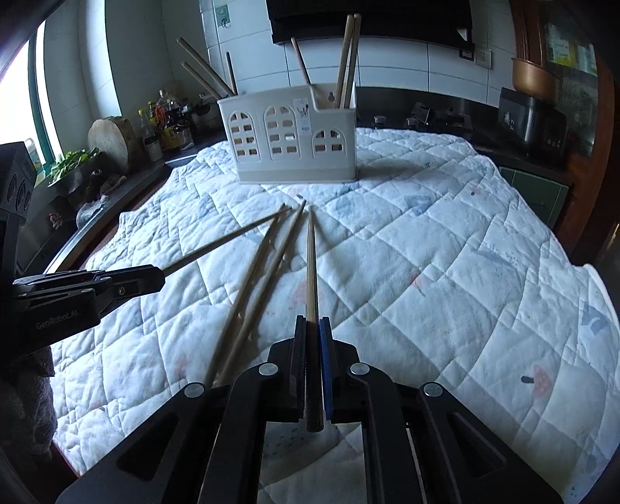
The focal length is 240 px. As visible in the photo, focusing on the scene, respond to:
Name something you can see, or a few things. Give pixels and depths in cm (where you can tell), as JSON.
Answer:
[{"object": "white quilted cloth", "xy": [426, 271], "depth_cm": 19.4}, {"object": "black appliance", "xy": [531, 120]}, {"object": "round wooden block", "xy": [112, 140]}]

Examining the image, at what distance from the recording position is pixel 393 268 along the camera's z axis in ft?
0.662

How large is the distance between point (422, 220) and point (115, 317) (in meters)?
0.358

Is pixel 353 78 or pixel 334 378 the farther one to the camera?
pixel 353 78

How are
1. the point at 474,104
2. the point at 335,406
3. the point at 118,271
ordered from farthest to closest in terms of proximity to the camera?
the point at 474,104
the point at 118,271
the point at 335,406

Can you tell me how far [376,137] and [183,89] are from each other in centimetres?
117.4

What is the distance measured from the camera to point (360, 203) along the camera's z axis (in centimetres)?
28.2

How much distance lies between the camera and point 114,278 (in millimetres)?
113

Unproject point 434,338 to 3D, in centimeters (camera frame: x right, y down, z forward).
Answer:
(9.0, 5.3, 14.9)

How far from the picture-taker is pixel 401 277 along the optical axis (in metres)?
0.194

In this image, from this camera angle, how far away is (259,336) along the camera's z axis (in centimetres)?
16.8

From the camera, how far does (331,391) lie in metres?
0.072

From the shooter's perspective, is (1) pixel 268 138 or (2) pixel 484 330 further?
(1) pixel 268 138

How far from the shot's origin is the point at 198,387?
0.216ft

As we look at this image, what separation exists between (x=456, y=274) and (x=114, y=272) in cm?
27.2

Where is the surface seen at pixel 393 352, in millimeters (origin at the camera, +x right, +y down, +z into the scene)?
(57, 60, 147)

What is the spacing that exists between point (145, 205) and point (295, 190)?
320mm

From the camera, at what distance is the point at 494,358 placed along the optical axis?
126 millimetres
